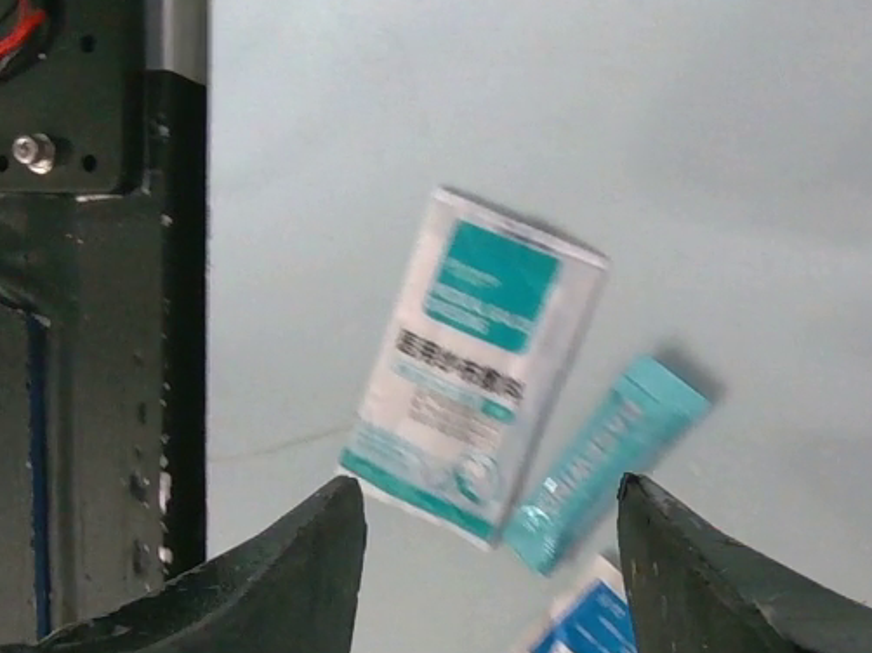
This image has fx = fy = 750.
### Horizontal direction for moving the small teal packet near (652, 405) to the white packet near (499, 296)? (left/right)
left

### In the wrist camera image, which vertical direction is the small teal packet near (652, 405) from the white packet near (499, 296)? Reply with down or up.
down

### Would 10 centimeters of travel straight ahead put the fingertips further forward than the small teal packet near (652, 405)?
yes

